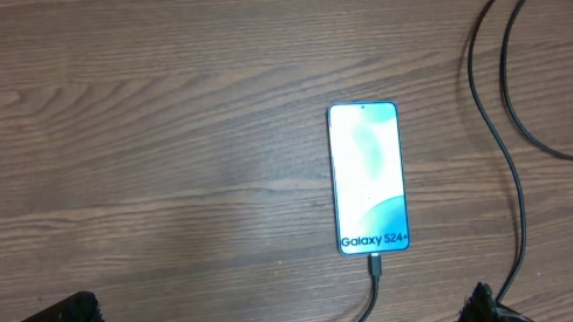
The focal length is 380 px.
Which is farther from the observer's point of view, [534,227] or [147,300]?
[534,227]

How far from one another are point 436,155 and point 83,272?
0.382 m

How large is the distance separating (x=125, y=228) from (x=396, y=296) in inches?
11.21

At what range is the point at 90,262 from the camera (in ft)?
1.194

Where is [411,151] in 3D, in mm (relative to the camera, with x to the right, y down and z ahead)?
(136, -10, 414)

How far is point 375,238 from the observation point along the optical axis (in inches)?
15.33

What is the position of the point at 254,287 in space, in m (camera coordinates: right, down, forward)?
(-0.032, 0.128, 0.378)

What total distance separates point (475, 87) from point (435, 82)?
0.048m

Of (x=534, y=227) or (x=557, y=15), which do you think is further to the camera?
(x=557, y=15)

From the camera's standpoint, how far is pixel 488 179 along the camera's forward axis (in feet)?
1.378

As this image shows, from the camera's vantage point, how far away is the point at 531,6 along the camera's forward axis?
454mm

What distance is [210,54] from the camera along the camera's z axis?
404mm

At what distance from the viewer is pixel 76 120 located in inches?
14.97

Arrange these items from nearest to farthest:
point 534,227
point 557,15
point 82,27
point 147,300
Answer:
1. point 147,300
2. point 82,27
3. point 534,227
4. point 557,15

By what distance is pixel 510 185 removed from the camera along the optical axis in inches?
16.61

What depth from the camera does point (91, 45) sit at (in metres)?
0.392

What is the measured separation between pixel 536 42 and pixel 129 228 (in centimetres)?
49.8

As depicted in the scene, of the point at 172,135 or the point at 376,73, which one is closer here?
the point at 172,135

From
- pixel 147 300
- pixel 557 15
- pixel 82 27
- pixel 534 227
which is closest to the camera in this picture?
pixel 147 300

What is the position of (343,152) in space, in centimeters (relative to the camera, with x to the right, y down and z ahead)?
(6.0, -0.8, 39.8)

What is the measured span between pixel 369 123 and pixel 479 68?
5.96 inches

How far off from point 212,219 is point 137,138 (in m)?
0.111

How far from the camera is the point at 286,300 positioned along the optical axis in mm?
379
